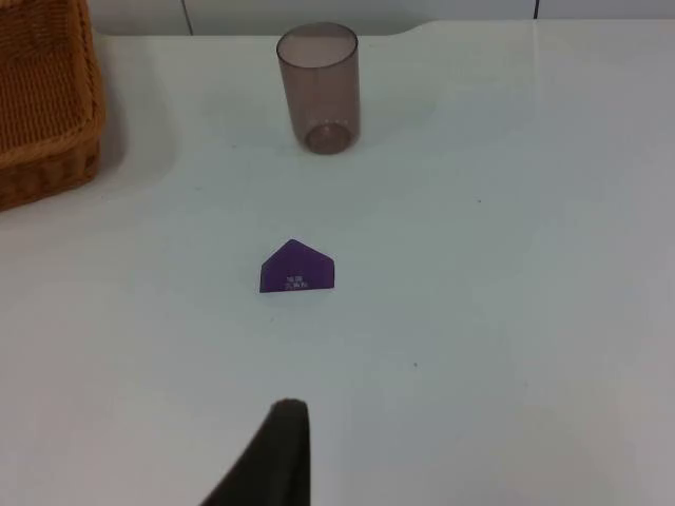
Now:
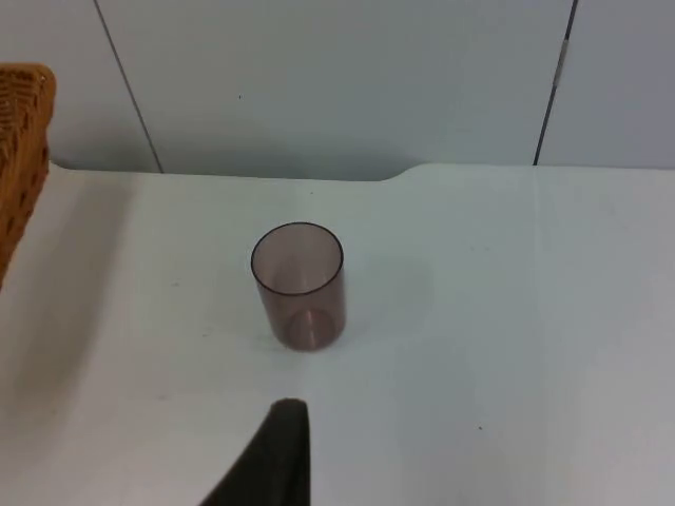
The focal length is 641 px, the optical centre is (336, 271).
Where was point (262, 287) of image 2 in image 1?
[283, 64]
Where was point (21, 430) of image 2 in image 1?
[70, 211]
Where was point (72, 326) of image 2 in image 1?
[114, 142]
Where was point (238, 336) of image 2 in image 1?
[262, 146]
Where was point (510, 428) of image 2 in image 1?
[507, 200]
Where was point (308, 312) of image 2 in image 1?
[325, 95]
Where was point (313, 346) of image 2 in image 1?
[330, 150]
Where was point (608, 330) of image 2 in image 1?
[598, 131]
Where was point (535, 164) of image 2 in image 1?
[534, 18]
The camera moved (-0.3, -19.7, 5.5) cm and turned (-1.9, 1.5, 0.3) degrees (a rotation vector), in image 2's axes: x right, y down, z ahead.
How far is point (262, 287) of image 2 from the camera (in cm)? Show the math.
Match in image 1: (283, 64)
Lens distortion: small
Without the rotation = (283, 64) rotated by (1.9, -1.5, -0.3) degrees = (264, 40)
Parallax in y = 40 - 287 = -247 px
Pixels from centre = 40 - 271 = -231 px
Depth = (focal length * move down - pixels from centre * move ahead) / parallax = (641 * (-19.7) - (-231) * 5.5) / (-247) = (-12627.7 - (-1270.5)) / (-247) = -11357.2 / (-247) = 46.0 cm
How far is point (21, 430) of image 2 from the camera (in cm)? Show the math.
Match in image 1: (70, 211)
Lens distortion: small
Without the rotation = (70, 211) rotated by (1.9, -1.5, -0.3) degrees = (49, 190)
Parallax in y = 190 - 430 = -240 px
Pixels from centre = 190 - 271 = -81 px
Depth = (focal length * move down - pixels from centre * move ahead) / parallax = (641 * (-19.7) - (-81) * 5.5) / (-240) = (-12627.7 - (-445.5)) / (-240) = -12182.2 / (-240) = 50.8 cm
